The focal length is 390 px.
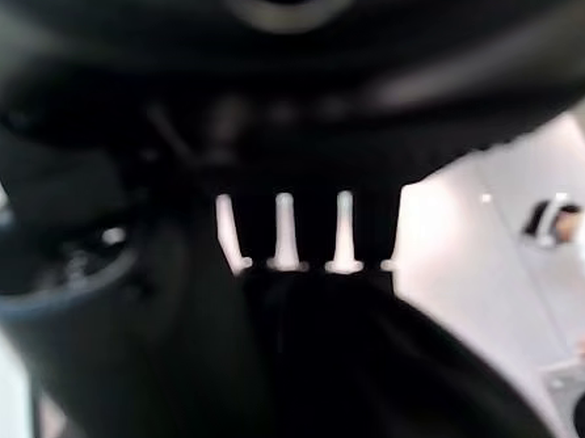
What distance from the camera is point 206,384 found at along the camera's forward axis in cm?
6.0

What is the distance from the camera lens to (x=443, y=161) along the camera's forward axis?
0.063m

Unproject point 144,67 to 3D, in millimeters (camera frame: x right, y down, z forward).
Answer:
(-17, -17, 49)

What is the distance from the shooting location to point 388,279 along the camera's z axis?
0.314 feet

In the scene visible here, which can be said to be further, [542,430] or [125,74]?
[542,430]

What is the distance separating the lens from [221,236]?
72 millimetres

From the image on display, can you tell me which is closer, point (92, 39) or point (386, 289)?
point (92, 39)

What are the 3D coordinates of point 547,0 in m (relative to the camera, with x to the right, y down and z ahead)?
(0.030, -0.026, 0.048)

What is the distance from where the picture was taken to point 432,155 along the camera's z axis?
0.061 meters

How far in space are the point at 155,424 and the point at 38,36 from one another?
52 millimetres

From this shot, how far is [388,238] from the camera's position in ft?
0.325

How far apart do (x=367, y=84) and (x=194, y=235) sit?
3.2 cm

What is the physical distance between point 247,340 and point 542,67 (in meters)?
0.059

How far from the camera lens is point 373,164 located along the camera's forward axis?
62mm

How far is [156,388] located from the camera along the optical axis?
56mm

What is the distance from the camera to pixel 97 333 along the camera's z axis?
0.167 ft

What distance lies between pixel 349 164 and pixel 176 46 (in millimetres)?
28

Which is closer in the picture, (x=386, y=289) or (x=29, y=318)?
(x=29, y=318)

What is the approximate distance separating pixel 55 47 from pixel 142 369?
4.1 centimetres

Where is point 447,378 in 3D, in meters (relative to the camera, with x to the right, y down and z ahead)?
(0.030, 0.031, 0.073)

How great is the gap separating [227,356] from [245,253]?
4.6 centimetres
